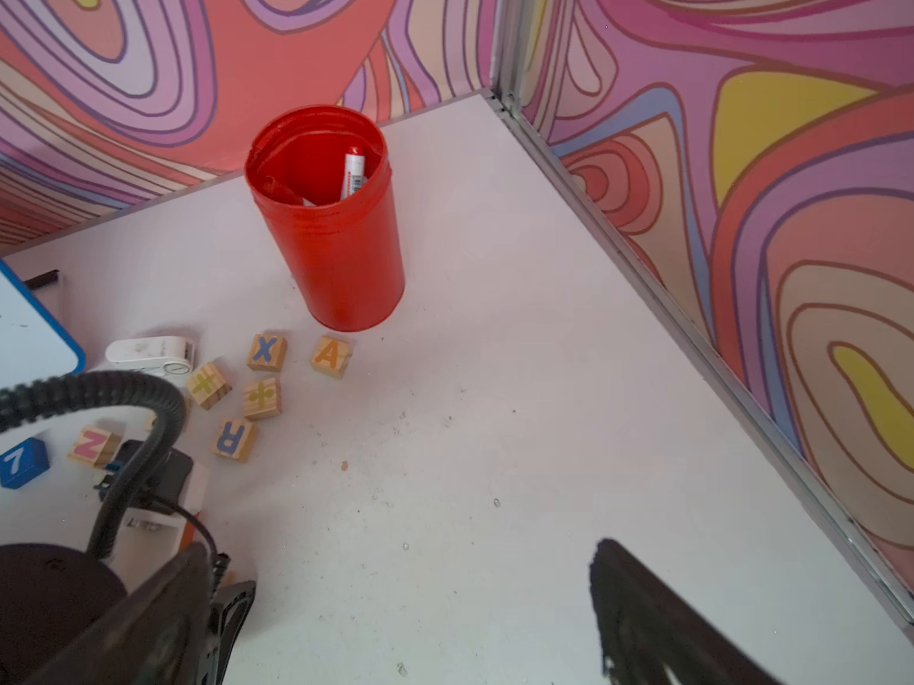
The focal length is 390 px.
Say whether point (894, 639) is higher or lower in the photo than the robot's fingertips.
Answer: lower
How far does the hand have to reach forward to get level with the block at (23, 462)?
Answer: around 20.1 centimeters
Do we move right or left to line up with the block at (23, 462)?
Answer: left
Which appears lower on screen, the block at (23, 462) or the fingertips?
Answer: the fingertips
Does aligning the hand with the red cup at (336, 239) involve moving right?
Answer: no
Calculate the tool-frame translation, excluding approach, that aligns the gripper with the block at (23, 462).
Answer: left 34.1 centimeters / down 16.0 centimeters
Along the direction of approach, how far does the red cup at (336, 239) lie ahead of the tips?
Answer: around 22.9 centimeters
